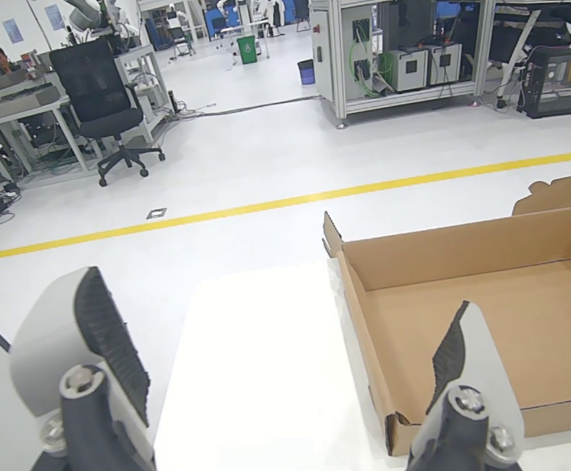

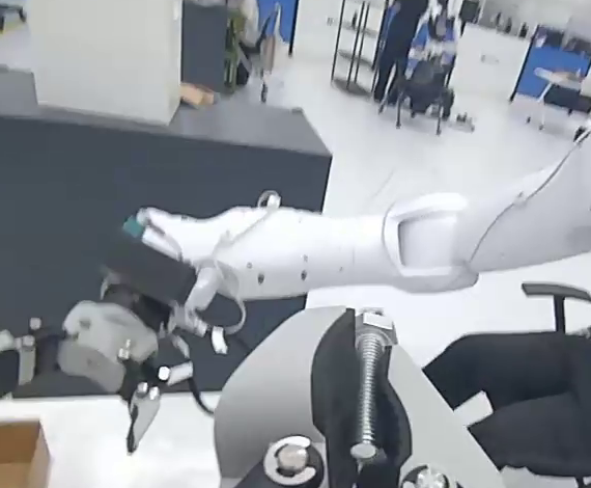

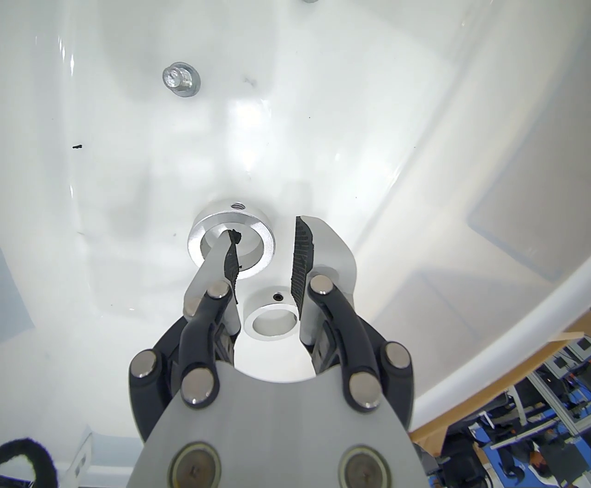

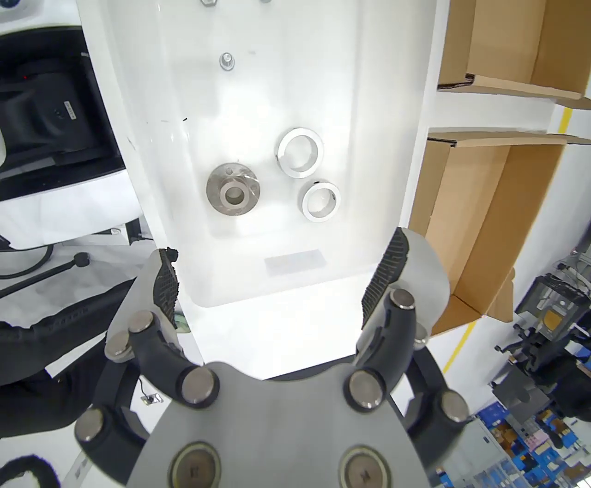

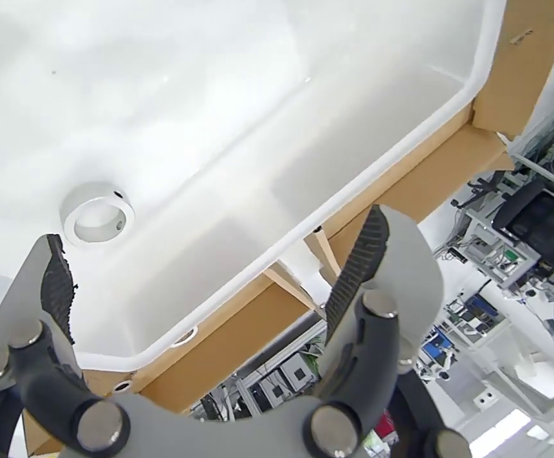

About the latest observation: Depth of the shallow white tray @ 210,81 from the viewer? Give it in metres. 0.20
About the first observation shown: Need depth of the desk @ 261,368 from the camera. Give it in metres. 0.36
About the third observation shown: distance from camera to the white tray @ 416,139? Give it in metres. 0.12
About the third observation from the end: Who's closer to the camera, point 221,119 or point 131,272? point 221,119
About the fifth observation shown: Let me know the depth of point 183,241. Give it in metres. 0.29
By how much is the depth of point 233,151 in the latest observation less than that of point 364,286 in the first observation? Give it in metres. 0.18
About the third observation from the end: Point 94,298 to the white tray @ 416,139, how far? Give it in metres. 0.24
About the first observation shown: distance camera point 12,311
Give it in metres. 1.70
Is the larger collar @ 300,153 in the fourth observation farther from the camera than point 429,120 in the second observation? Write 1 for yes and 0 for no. 0
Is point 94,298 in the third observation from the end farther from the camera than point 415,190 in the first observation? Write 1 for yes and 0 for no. 0
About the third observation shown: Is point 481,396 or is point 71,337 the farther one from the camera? point 481,396
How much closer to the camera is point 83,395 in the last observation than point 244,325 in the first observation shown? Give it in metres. 0.36
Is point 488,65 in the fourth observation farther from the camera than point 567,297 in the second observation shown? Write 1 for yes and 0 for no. 0
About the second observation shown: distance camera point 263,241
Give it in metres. 0.54
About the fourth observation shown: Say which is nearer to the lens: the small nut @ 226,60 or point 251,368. small nut @ 226,60
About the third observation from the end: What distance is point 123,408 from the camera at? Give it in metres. 0.26
